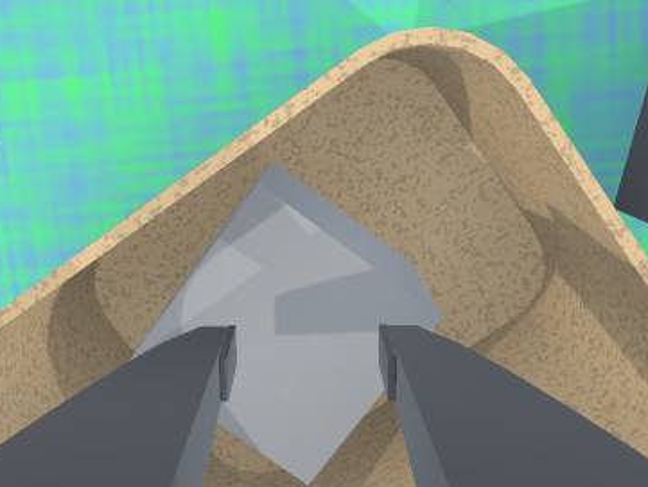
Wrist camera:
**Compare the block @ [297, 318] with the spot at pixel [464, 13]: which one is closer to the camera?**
The block @ [297, 318]

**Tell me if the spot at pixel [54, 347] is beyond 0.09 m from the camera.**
Yes

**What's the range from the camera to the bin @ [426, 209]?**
0.215 m

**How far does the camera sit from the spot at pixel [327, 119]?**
0.210 m

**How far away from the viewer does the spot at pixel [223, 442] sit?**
0.229 m

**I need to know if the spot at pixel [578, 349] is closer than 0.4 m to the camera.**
Yes

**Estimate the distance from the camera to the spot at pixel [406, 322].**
0.171 m

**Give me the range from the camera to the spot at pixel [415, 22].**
0.208 m

